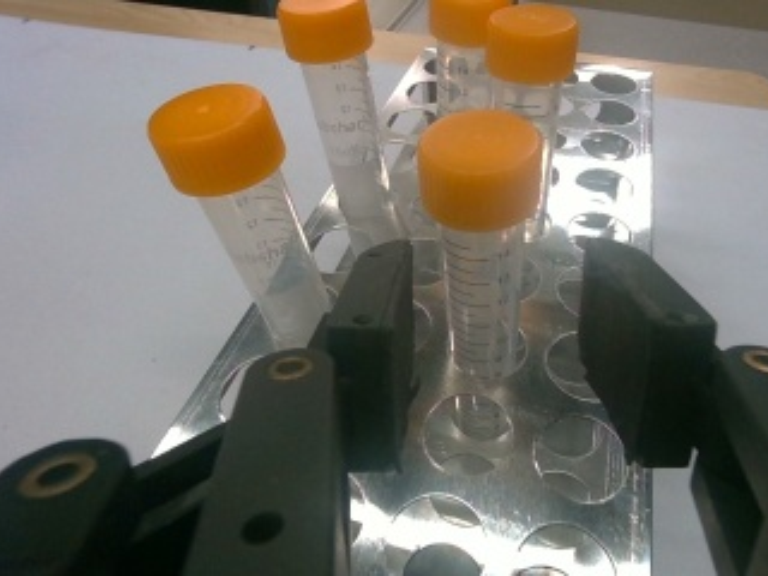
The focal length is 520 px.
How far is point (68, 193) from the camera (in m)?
0.28
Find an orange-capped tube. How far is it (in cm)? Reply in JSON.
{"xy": [481, 147], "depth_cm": 8.3}
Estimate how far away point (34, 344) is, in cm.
21.2
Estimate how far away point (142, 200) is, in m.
0.28
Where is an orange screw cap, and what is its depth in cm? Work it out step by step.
Position in the image: (325, 25)
Edge pixels: (282, 32), (370, 32)
Size in pixels = 370 - 282 = 88 px
True size ~ 2.0 cm
Distance = focal length * true size / size in pixels = 520 * 2.0 / 88 = 11.8 cm
